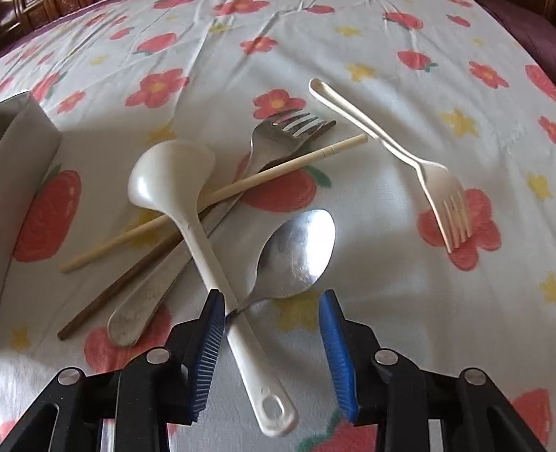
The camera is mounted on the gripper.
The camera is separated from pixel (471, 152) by 0.167 metres.
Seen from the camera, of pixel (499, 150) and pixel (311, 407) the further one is pixel (499, 150).
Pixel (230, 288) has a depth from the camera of 0.135 metres.
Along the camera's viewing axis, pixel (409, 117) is 0.184 metres out.
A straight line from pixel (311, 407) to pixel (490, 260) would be 0.117 metres long.
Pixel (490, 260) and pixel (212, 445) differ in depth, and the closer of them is pixel (212, 445).
